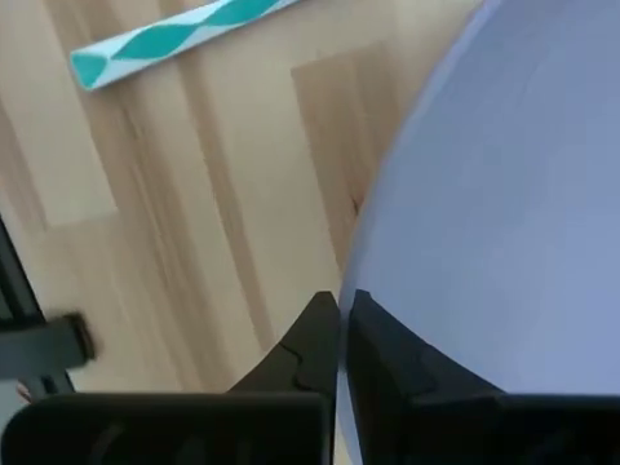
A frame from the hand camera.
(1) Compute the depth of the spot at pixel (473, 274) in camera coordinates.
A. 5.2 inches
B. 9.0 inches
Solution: A
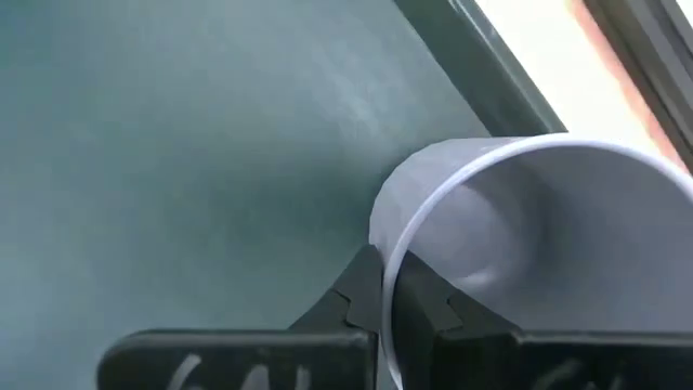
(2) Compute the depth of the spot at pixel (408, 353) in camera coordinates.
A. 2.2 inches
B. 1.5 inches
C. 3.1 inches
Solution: C
